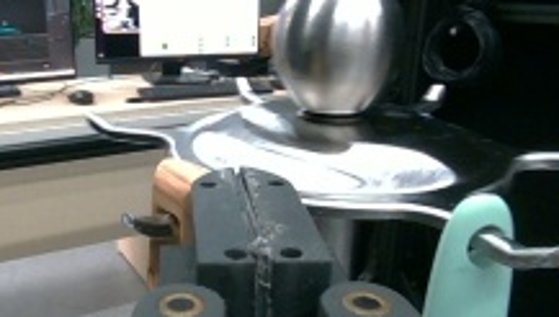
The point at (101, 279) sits 213 centimeters from the camera.
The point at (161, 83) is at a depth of 195 centimeters.
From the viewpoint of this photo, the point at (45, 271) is 215 centimeters away.
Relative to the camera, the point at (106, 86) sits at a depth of 190 centimeters.
